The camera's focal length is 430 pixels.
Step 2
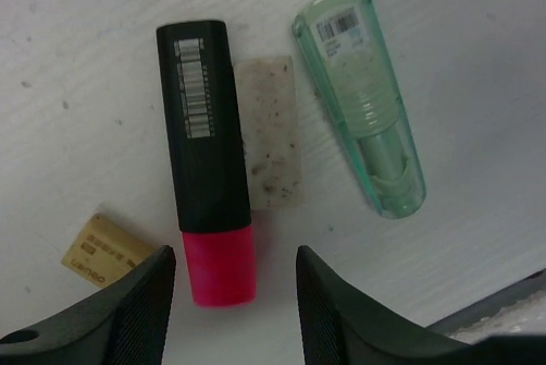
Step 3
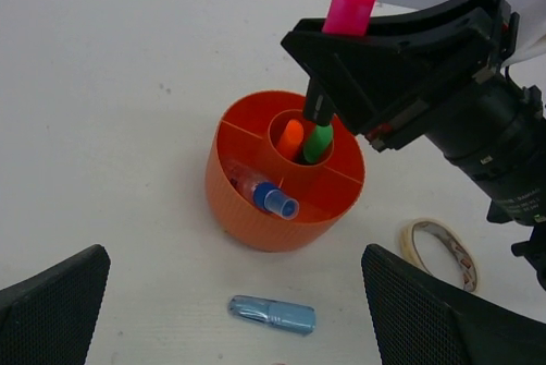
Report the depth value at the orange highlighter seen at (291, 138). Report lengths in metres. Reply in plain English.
The camera is 0.358 metres from the orange highlighter seen at (291, 138).

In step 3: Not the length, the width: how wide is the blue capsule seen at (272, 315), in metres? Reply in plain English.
Probably around 0.025 metres.

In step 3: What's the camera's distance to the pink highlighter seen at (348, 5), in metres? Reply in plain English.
0.253 metres or so.

